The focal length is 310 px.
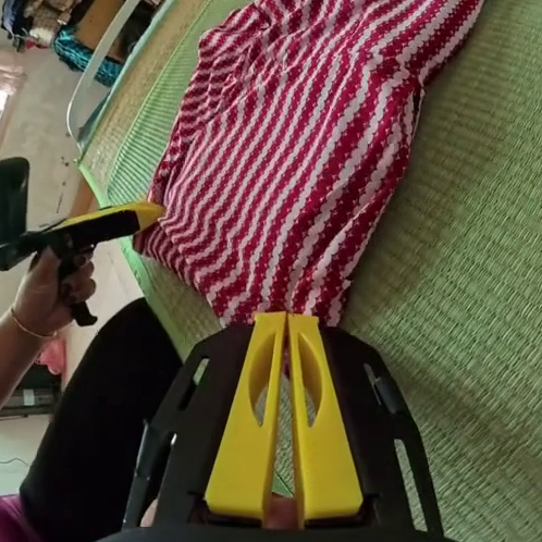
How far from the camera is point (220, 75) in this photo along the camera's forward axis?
34.5cm

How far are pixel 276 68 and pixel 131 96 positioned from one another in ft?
1.706

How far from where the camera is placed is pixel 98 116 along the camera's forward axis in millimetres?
789

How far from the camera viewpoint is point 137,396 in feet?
1.016

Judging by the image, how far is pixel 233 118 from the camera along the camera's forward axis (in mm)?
292

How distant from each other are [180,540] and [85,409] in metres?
0.363

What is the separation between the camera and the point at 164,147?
0.409 m

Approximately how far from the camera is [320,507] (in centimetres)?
5.1

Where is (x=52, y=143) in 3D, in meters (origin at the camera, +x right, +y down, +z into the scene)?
(-2.151, -1.357, 2.544)

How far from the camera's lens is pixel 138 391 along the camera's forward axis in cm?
31.0

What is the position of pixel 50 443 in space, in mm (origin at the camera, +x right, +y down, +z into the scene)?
(-290, 205, 294)

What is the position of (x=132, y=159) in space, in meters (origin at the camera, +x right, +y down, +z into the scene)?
(-0.238, -0.199, 0.495)

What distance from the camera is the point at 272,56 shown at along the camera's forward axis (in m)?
0.281

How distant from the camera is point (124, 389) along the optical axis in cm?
31.2
